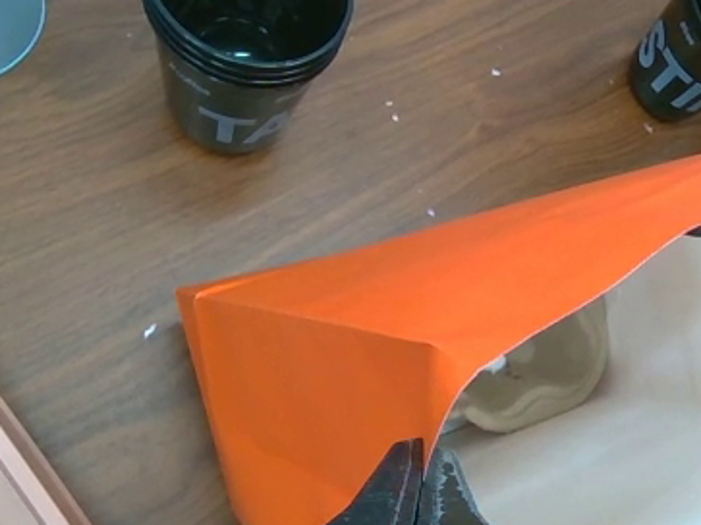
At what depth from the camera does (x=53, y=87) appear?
1.397 ft

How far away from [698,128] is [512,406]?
28.4 centimetres

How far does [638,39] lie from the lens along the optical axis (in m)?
0.551

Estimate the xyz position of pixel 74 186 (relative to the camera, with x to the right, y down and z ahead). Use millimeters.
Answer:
(-138, -37, 410)

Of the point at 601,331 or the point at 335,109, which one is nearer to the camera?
the point at 601,331

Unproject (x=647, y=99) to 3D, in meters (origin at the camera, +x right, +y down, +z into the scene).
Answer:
(0.208, -0.115, 0.515)

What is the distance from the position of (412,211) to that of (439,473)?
13.42 inches

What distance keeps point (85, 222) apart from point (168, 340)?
73 millimetres

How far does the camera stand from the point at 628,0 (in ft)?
1.842

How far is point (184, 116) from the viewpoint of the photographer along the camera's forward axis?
40.7 cm

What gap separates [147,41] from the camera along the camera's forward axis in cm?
44.9

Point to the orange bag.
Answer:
[416, 331]

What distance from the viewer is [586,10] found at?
546 mm

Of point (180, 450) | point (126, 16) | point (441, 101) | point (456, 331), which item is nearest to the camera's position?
point (456, 331)

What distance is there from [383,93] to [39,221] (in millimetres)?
207

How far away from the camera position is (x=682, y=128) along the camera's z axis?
1.752 feet

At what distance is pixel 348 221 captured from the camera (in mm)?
442

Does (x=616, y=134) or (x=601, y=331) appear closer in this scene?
(x=601, y=331)
